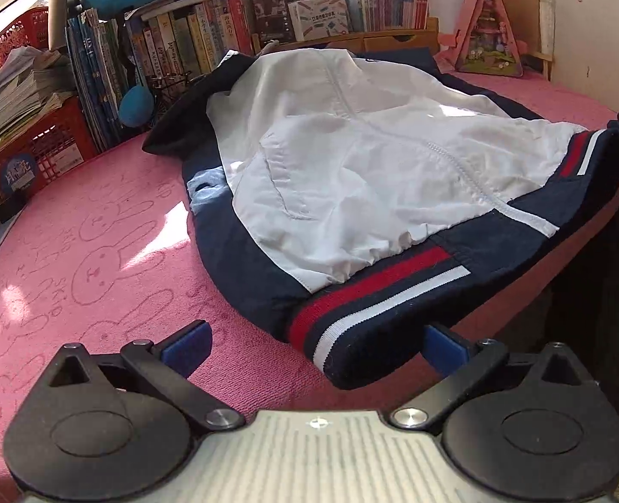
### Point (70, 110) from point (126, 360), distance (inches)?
About 23.2 inches.

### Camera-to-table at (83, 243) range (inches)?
About 11.3 inches.

